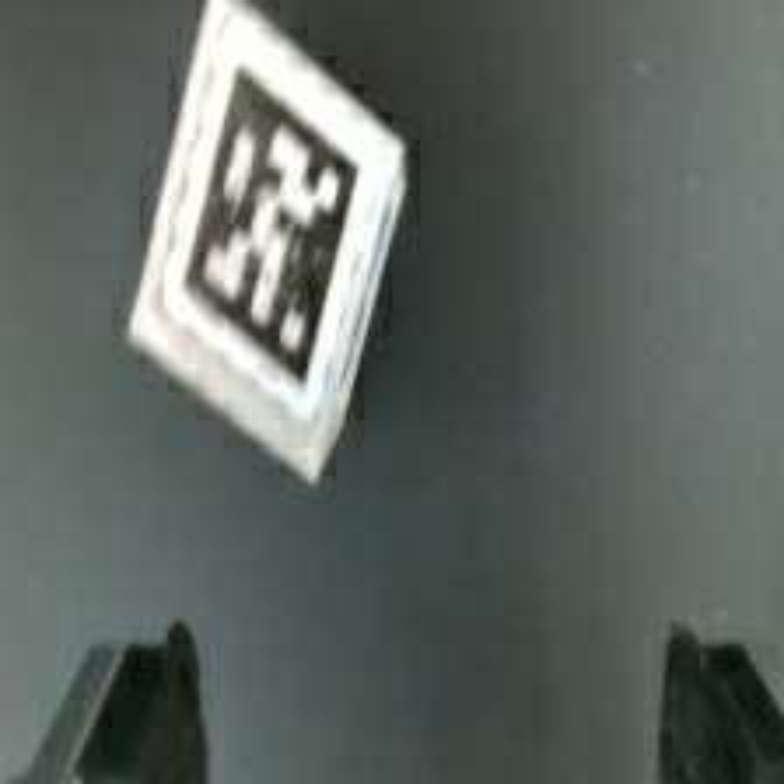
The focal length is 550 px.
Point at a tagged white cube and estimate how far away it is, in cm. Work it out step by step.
Location: (281, 197)
Edges: (160, 214), (381, 266)
Apparent size = sqrt((381 - 160)^2 + (266 - 214)^2) = 227 px
Actual size: about 3.2 cm
Distance = focal length * actual size / apparent size = 550 * 3.2 / 227 = 7.8 cm
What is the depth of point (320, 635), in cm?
11.4
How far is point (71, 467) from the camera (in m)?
0.114
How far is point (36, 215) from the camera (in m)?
0.111
